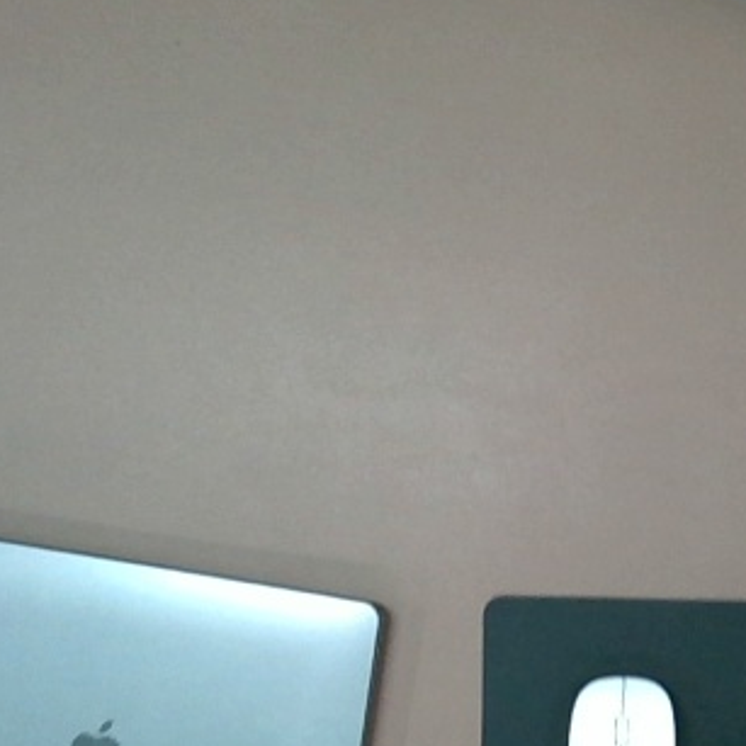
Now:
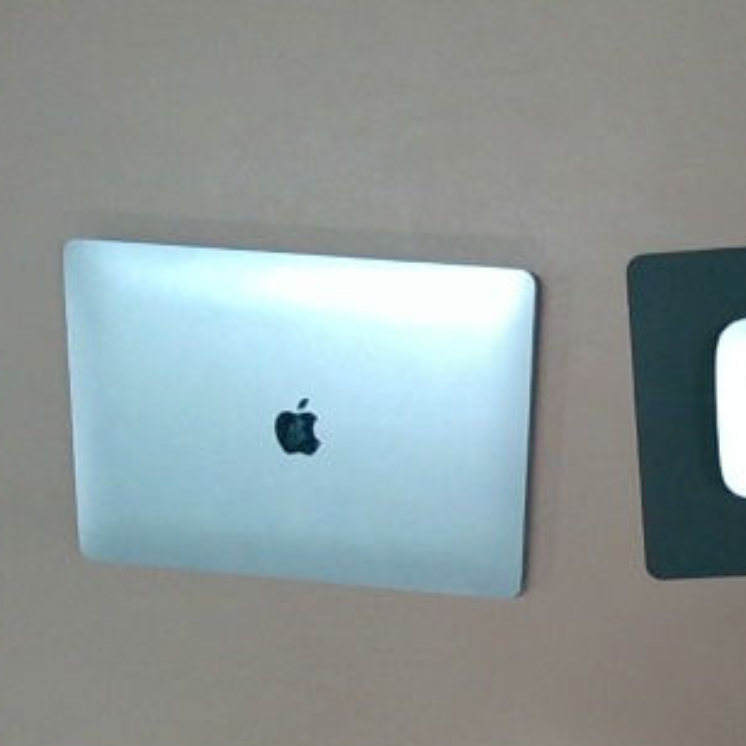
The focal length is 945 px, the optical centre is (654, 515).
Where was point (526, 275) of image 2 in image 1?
[370, 609]
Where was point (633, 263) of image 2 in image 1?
[491, 604]
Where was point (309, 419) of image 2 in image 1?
[110, 745]
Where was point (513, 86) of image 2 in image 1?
[380, 409]
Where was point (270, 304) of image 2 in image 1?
[87, 614]
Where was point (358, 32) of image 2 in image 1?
[224, 341]
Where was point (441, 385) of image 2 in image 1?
[263, 720]
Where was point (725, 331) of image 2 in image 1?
[584, 690]
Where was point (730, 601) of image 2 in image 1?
out of view
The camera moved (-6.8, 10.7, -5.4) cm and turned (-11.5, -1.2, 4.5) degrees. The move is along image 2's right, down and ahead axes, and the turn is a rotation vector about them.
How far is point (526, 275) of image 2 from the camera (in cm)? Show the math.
In image 1: (370, 609)
Lens distortion: small
With the camera's turn undone = (370, 609) rotated by (11.5, 1.2, -4.5) degrees = (393, 440)
Parallax in y = 440 - 275 = 165 px
Pixels from centre = 440 - 515 = -75 px
Depth = (focal length · move down - pixels from centre · move ahead) / parallax = (945 · 10.7 - (-75) · (-5.4)) / 165 = (10111.5 - 405) / 165 = 9706.5 / 165 = 58.8 cm
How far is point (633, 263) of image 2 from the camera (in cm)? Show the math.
In image 1: (491, 604)
Lens distortion: small
With the camera's turn undone = (491, 604) rotated by (11.5, 1.2, -4.5) degrees = (511, 426)
Parallax in y = 426 - 263 = 163 px
Pixels from centre = 426 - 515 = -89 px
Depth = (focal length · move down - pixels from centre · move ahead) / parallax = (945 · 10.7 - (-89) · (-5.4)) / 163 = (10111.5 - 480.6) / 163 = 9630.9 / 163 = 59.1 cm
